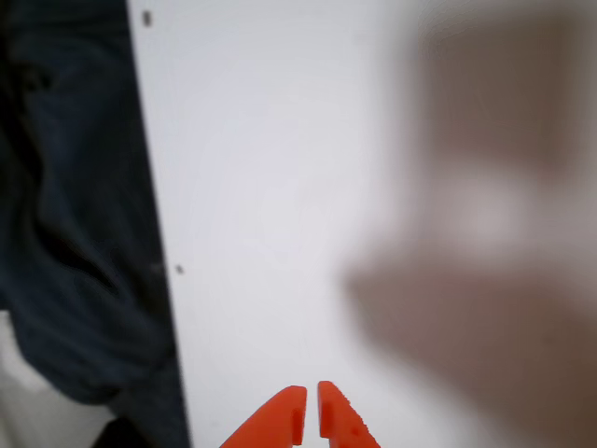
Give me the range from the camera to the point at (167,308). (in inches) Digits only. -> 15.7
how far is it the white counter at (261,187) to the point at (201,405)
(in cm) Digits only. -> 24.5
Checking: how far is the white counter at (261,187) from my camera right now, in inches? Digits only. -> 5.8
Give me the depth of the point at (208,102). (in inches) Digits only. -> 6.2
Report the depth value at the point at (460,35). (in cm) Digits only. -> 8.0
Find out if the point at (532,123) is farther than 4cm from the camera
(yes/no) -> yes
